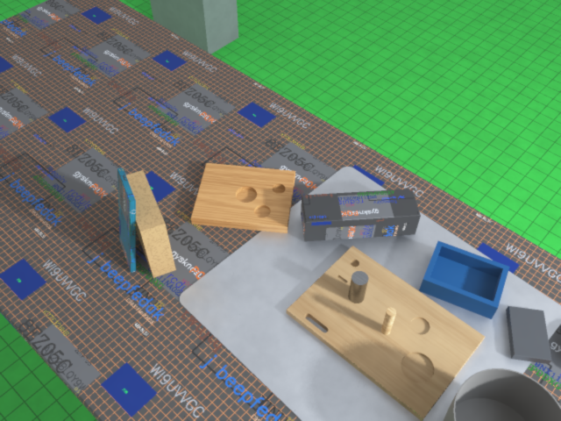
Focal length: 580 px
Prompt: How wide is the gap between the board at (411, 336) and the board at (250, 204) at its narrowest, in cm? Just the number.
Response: 9

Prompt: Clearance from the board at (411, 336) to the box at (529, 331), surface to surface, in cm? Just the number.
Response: 3

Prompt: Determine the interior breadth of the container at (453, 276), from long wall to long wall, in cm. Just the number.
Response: 6

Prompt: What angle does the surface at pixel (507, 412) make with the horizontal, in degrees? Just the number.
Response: 1

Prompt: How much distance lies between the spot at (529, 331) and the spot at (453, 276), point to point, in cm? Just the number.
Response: 12

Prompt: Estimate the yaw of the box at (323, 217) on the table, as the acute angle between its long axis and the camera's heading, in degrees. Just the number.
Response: 85

